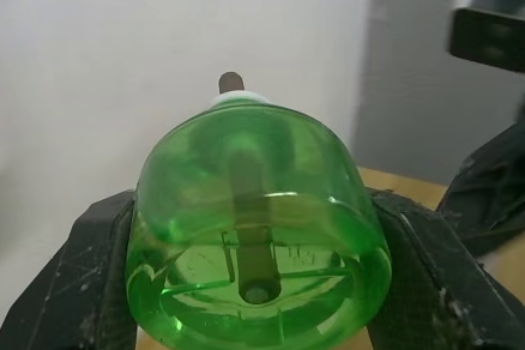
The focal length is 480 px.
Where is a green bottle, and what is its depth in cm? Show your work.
Position in the image: (258, 258)
Endpoints: (135, 213), (386, 249)
Apparent size = √((386 − 135)² + (249 − 213)²) = 254 px
Actual size ≈ 4.0 cm
Distance = focal length × actual size / apparent size = 480 × 4.0 / 254 = 7.6 cm
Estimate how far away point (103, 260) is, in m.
0.07
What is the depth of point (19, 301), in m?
0.07
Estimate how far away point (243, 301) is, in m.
0.08
